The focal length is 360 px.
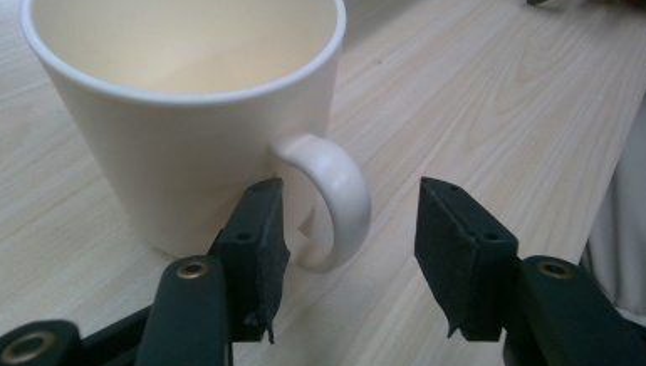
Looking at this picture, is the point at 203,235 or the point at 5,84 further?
the point at 5,84

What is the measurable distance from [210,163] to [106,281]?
0.082 m

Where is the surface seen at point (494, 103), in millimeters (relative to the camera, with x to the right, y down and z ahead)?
(108, -50, 231)

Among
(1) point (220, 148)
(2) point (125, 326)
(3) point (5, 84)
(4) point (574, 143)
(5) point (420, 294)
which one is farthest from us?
(4) point (574, 143)

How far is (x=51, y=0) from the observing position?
0.101 m

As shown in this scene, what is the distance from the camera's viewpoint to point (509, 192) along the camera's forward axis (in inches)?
7.53

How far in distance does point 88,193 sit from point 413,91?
7.29 inches

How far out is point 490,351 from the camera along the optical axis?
143 millimetres

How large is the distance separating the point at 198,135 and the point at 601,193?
215 mm

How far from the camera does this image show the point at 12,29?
0.688 ft

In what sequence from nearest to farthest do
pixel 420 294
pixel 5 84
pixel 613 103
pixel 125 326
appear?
pixel 125 326
pixel 420 294
pixel 5 84
pixel 613 103

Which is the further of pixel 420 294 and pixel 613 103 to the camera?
pixel 613 103

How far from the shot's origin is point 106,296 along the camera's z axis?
0.442ft

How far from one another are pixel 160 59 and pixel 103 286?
8.9cm

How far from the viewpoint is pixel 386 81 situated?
229 millimetres

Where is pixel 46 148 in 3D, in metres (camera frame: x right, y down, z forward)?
(-0.131, -0.016, 0.167)

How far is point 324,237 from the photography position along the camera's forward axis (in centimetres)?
16.2

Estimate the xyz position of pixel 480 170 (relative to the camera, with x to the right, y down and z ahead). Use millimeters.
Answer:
(85, -7, 197)

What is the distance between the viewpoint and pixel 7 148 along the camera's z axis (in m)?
0.164

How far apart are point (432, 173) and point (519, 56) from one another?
144 mm

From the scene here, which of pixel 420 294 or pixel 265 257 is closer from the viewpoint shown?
pixel 265 257

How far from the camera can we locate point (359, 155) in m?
0.191

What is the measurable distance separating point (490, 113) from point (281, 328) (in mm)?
178
